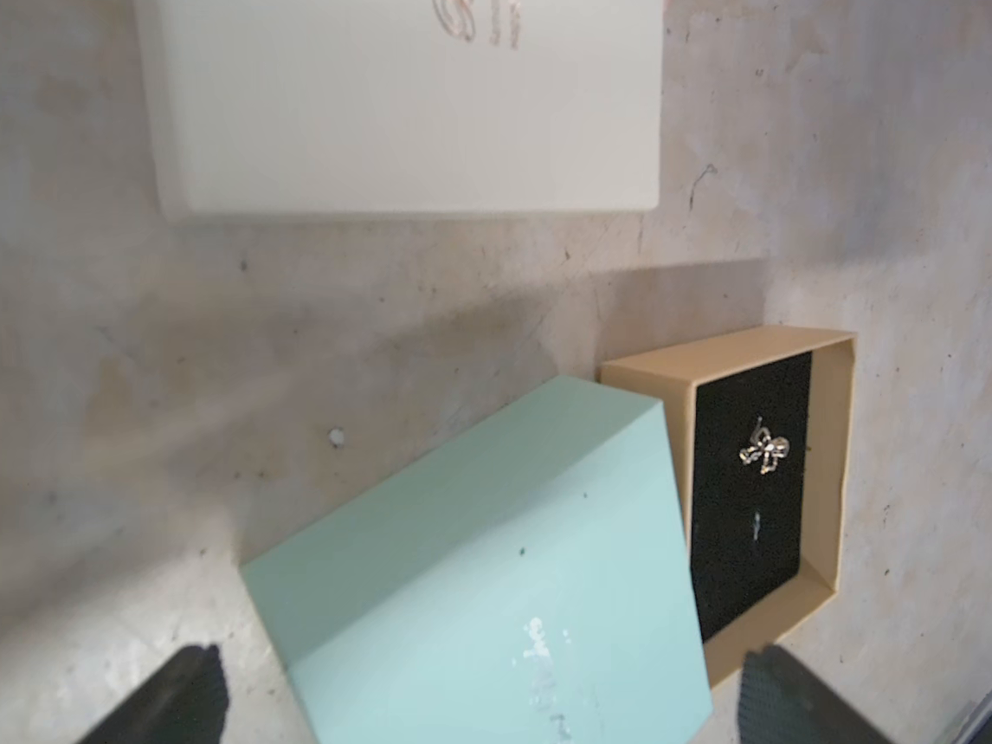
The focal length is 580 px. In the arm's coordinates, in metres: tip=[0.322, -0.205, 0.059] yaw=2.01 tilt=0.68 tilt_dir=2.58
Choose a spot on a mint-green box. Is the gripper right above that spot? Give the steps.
Mint-green box: at (478, 595)
Going straight down, the gripper lands at: (437, 635)
Gap right in the picture ≈ 0.009 m
Gap up in the picture ≈ 0.005 m
Picture right, in the arm's axes = (cos(yaw), sin(yaw)) = (cos(2.01), sin(2.01)) = (-0.425, 0.905)
Picture up, in the arm's axes = (-sin(yaw), cos(yaw)) = (-0.905, -0.425)
Move = gap right * picture right + gap up * picture up = 0.009 * (-0.425, 0.905) + 0.005 * (-0.905, -0.425) = (-0.008, 0.006) m
Target = tip + move = (0.322, -0.205) + (-0.008, 0.006) = (0.314, -0.199) m
Distance to move = sqrt((-0.008)^2 + 0.006^2) = 0.010 m
Lined up (within 0.02 m)? 0.010 < 0.02, so yes
